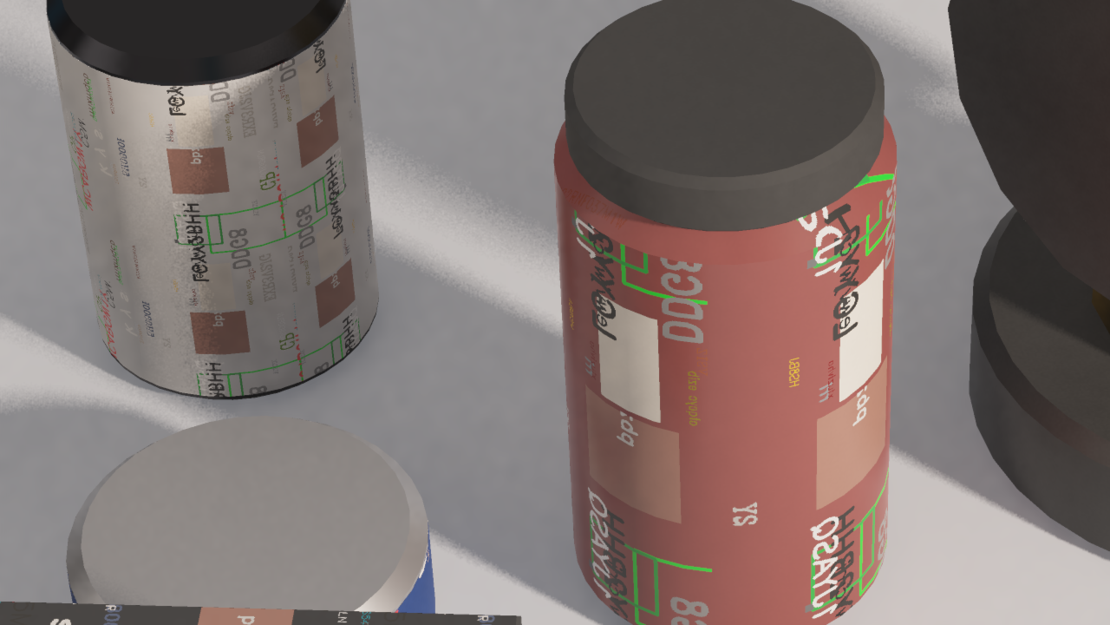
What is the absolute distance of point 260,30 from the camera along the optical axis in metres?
0.870

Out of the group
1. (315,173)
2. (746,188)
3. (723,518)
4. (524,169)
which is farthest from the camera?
(524,169)

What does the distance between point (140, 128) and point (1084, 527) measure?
0.247 meters

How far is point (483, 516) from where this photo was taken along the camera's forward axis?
35.44 inches

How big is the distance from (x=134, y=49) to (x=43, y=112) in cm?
16.9

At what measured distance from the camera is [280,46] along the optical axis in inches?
34.19

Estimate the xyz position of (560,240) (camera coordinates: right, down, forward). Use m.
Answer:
(0.001, -0.016, 0.811)

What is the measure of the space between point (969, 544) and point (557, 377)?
11.9cm

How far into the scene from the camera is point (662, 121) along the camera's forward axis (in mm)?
782

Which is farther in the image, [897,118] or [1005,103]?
[897,118]

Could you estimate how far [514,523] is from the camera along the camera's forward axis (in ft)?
2.946

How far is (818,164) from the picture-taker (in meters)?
0.771

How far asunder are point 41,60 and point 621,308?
308mm

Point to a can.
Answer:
(219,187)

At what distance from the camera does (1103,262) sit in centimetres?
84.2

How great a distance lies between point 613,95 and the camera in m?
0.789

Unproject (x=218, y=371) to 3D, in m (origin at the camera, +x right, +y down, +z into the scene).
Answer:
(-0.086, 0.015, 0.924)
